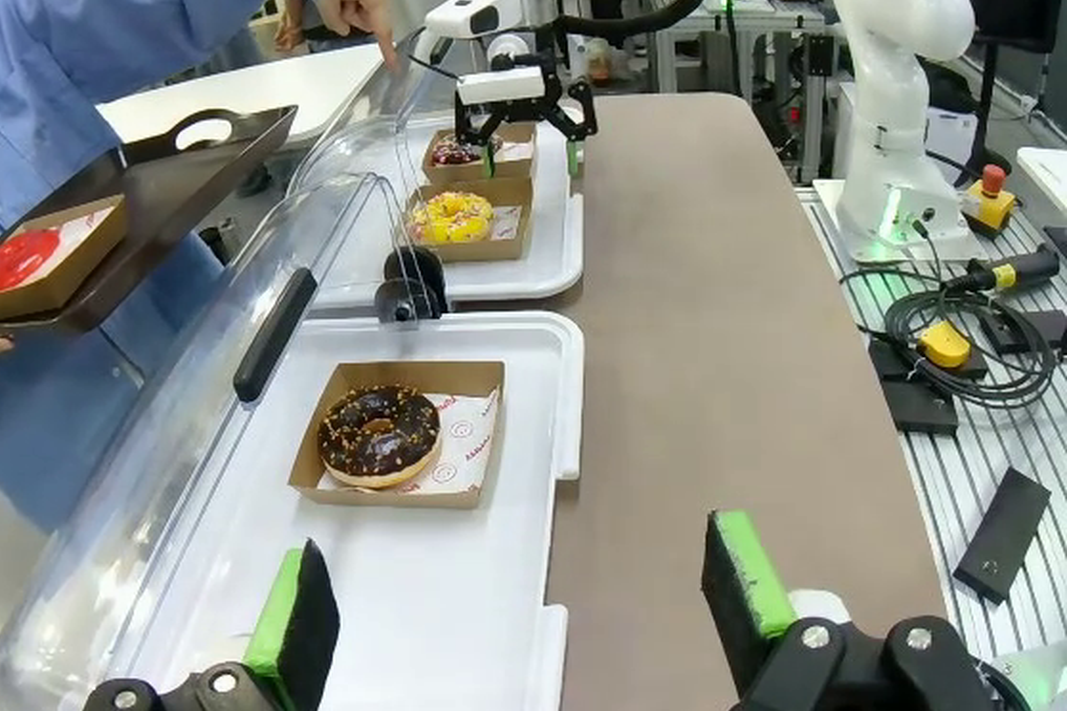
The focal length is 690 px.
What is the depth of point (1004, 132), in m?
2.586
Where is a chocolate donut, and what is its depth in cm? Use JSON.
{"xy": [381, 436], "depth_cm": 50.7}
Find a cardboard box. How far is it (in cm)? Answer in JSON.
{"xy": [461, 379], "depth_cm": 55.3}
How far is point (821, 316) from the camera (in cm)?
56.9
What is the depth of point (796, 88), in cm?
243.7
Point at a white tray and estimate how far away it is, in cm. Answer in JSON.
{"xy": [444, 685], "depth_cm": 37.3}
